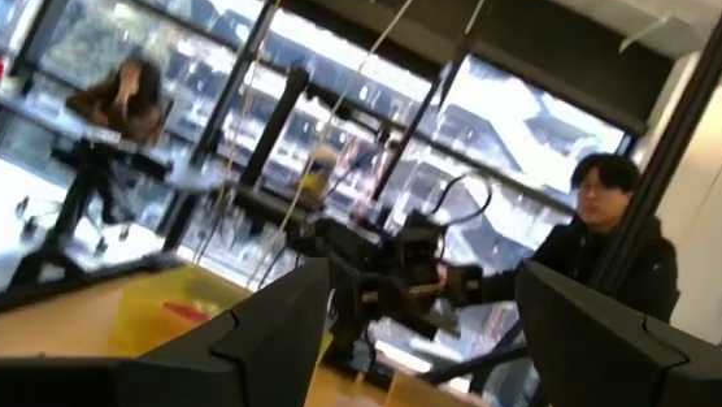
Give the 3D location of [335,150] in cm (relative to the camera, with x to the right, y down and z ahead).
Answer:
(-9.1, -19.6, 156.0)

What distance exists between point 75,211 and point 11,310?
8.230 feet

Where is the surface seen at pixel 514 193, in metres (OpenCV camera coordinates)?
(1.249, -0.084, 3.344)

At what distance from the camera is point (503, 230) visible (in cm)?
336.2

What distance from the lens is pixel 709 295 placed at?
2859 millimetres

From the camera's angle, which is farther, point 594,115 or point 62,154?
point 594,115

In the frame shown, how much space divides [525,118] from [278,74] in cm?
205.4

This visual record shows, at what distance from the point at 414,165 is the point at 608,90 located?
1.651m

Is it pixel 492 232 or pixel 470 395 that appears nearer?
pixel 470 395

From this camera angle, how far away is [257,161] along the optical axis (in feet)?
4.111

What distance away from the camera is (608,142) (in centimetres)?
327.9

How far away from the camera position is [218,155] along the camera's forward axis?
353.8cm

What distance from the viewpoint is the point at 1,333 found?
444 mm

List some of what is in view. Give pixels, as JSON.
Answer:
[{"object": "standing person", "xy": [605, 252]}]

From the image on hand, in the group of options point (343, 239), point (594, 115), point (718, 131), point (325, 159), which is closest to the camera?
point (343, 239)

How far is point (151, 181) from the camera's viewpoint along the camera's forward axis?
1.875m

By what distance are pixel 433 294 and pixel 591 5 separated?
11.057ft

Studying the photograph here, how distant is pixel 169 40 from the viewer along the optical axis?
349.9cm
